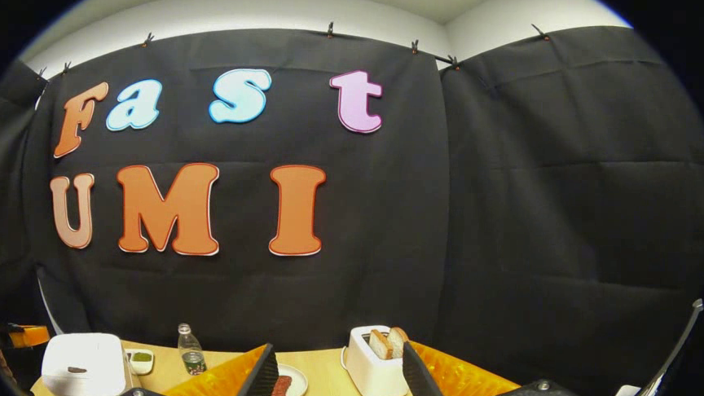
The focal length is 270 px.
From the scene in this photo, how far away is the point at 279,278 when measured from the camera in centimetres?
75.7

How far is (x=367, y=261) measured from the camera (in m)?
0.847

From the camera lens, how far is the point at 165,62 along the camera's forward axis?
0.655 m

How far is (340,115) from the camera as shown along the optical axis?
0.846 meters

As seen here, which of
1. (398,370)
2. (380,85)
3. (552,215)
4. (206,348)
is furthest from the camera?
(380,85)

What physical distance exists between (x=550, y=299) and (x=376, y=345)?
517mm

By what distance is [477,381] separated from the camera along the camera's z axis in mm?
77

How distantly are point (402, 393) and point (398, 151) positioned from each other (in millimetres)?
846

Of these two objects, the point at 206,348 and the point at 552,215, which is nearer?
the point at 552,215

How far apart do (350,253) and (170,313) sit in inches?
26.23

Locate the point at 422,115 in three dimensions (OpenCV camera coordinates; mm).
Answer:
(275, -372, 953)

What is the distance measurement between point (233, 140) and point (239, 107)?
132mm

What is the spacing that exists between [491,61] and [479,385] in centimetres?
116.4

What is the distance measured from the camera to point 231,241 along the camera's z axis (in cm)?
71.8

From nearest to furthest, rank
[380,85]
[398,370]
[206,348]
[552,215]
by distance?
[398,370] → [552,215] → [206,348] → [380,85]

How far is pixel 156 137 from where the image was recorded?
650 millimetres

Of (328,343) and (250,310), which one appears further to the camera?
(328,343)

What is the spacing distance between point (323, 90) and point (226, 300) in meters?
0.852

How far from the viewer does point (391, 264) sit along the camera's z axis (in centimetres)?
87.3

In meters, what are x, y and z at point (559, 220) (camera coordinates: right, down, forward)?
(0.591, 0.044, 0.568)

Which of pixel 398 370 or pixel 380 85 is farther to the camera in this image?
pixel 380 85

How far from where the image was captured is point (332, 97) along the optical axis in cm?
84.3

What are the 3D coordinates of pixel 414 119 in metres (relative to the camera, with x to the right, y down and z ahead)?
(0.238, -0.344, 0.939)
